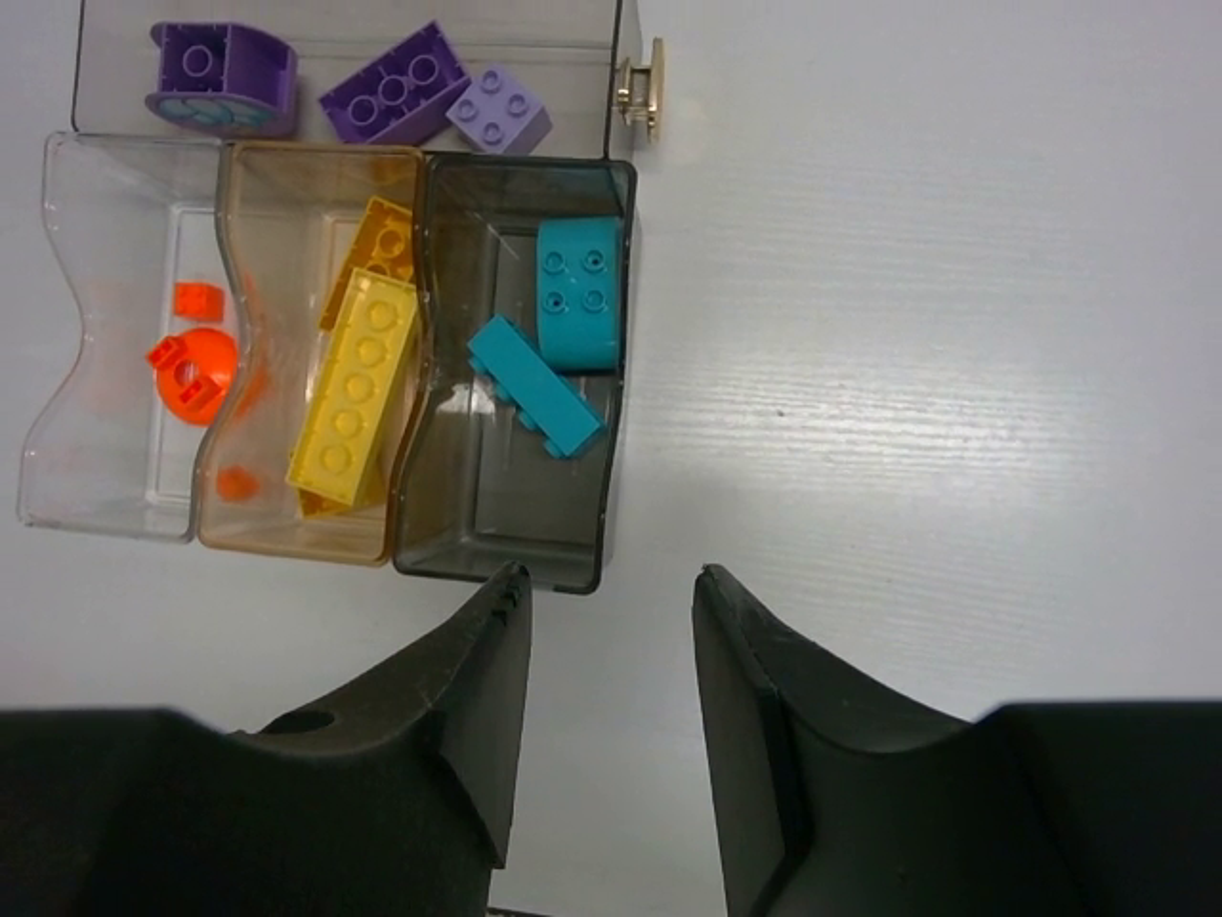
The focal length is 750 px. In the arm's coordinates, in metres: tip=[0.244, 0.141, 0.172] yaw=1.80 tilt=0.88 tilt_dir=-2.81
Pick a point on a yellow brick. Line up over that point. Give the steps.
Yellow brick: at (333, 463)
Where the gripper would land: (669, 529)
Gap right in the picture ≈ -0.138 m
Gap up in the picture ≈ 0.031 m
Picture right, in the arm's axes = (cos(yaw), sin(yaw)) = (cos(1.80), sin(1.80)) = (-0.227, 0.974)
Picture up, in the arm's axes = (-sin(yaw), cos(yaw)) = (-0.974, -0.227)
Move = gap right × picture right + gap up × picture up = -0.138 × (-0.227, 0.974) + 0.031 × (-0.974, -0.227) = (0.001, -0.141) m
New position = tip + move = (0.244, 0.141) + (0.001, -0.141) = (0.245, 0.000) m
Distance to move = √(0.001² + (-0.141)²) = 0.141 m
Lined up already (within 0.02 m)? 0.141 ≥ 0.02, so no
